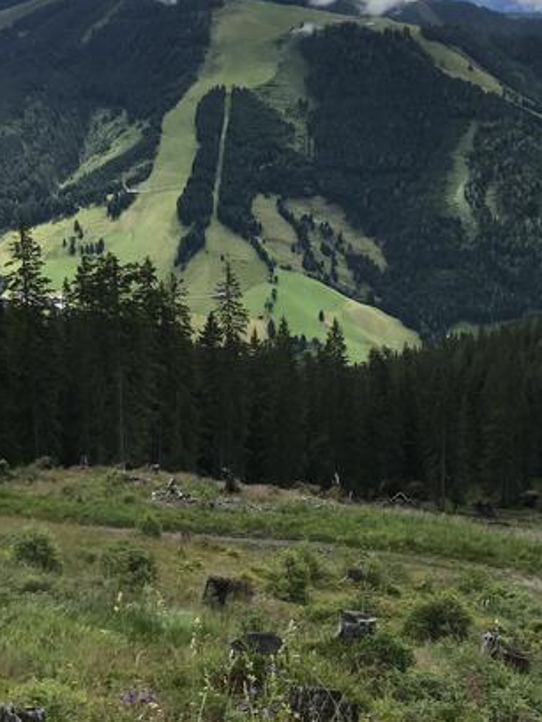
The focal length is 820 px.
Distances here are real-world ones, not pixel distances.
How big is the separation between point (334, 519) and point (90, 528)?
13509mm

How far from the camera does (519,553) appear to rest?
41.8m

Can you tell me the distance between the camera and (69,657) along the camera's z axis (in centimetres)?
1183

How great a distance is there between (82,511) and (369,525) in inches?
574

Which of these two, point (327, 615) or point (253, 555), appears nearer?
point (327, 615)

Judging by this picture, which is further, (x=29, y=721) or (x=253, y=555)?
(x=253, y=555)

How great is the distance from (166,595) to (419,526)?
2421 cm

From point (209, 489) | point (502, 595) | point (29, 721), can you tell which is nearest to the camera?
point (29, 721)

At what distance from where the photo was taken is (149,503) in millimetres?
40765

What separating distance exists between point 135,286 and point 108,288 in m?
5.84

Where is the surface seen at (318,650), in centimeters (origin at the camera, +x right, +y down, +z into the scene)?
(86, 531, 1549)

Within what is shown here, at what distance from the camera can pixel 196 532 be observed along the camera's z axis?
1494 inches

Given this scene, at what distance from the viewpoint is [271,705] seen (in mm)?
8983

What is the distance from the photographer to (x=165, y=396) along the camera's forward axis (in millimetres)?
73114

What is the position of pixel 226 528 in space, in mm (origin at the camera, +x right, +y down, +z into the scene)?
(-2112, 7842, 38963)

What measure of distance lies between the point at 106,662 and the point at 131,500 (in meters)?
29.4

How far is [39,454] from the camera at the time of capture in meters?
65.8

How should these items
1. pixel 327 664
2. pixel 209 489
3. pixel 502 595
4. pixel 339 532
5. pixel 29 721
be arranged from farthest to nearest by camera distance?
1. pixel 209 489
2. pixel 339 532
3. pixel 502 595
4. pixel 327 664
5. pixel 29 721

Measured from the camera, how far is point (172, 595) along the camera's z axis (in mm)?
22028

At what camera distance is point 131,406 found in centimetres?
6476

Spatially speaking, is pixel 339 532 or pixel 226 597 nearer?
pixel 226 597

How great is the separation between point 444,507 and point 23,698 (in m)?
68.7

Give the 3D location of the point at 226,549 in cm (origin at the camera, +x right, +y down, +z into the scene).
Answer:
(-176, 735, 3249)
